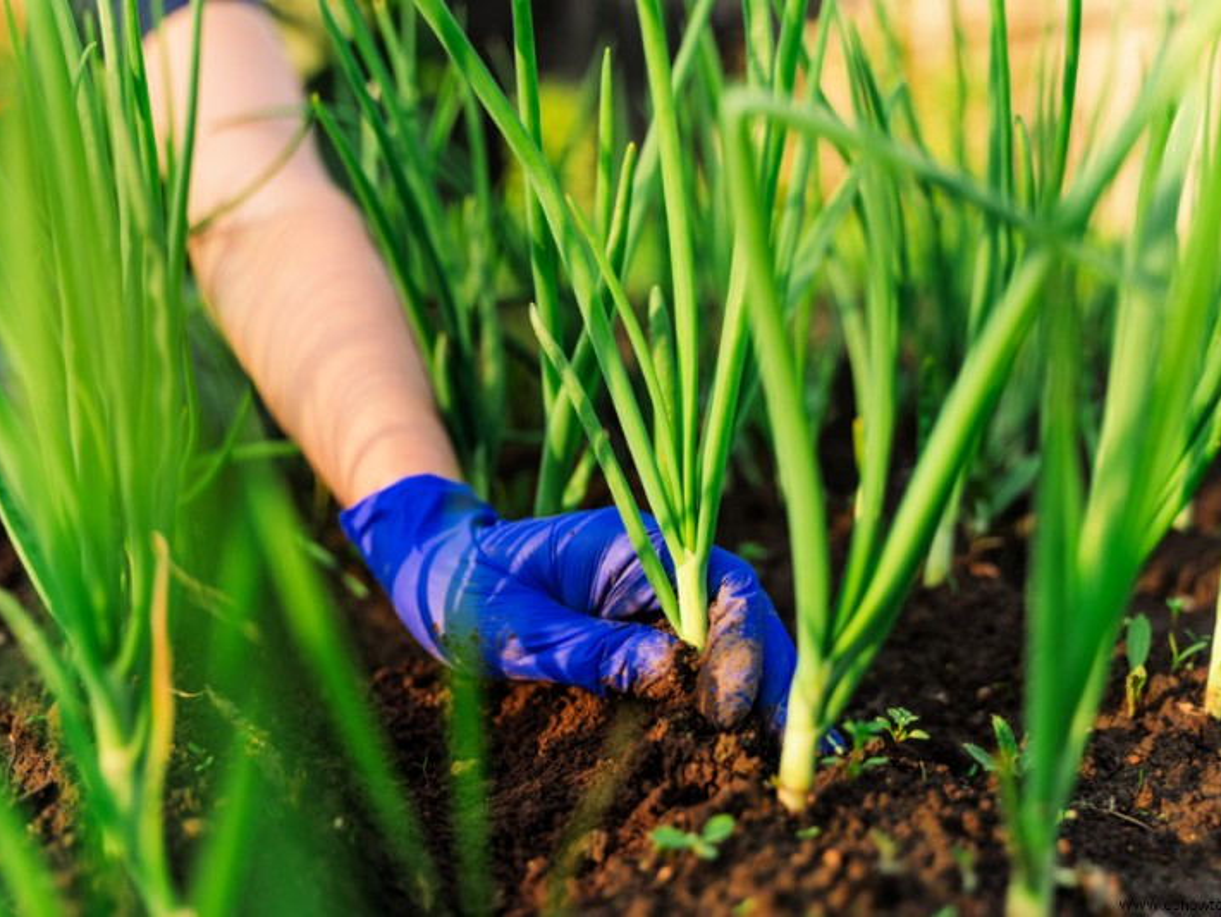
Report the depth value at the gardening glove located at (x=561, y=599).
Roughly 0.644 metres from the viewpoint.
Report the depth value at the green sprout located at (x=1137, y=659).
Roughly 0.626 metres from the viewpoint.
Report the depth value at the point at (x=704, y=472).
Roughly 0.561 metres from the viewpoint.
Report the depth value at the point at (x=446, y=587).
Roughly 0.647 metres from the viewpoint.
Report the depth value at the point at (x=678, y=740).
Roughly 0.548 metres from the viewpoint.
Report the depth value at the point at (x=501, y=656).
Roughly 0.620 metres from the viewpoint.
